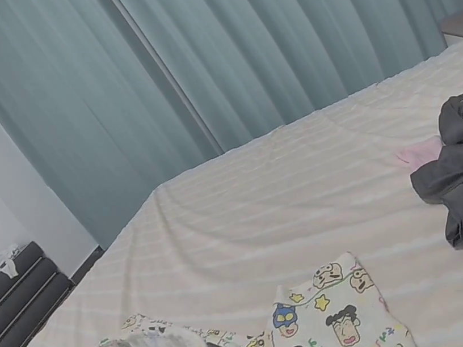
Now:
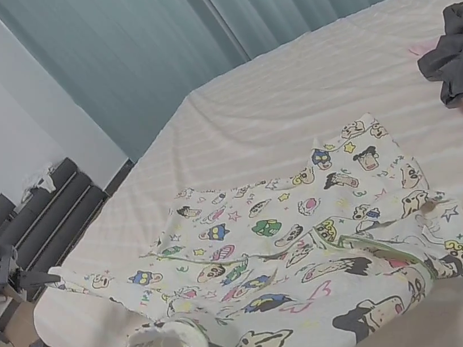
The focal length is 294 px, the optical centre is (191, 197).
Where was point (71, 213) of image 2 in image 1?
[32, 302]
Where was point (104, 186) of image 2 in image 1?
[70, 274]
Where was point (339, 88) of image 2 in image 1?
[313, 206]
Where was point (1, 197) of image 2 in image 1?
out of view
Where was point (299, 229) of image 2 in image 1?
out of view
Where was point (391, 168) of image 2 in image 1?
[377, 346]
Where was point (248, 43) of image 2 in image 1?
[220, 135]
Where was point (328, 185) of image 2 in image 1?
out of view
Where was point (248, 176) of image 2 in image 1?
[198, 322]
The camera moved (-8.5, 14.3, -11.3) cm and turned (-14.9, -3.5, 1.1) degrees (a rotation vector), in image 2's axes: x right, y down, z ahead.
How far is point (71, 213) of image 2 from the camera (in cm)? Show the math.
In image 1: (32, 302)
Lens distortion: too large to triangulate
Depth ≈ 242.2 cm
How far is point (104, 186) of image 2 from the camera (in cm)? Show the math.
In image 1: (70, 274)
Lens distortion: too large to triangulate
Depth ≈ 271.4 cm
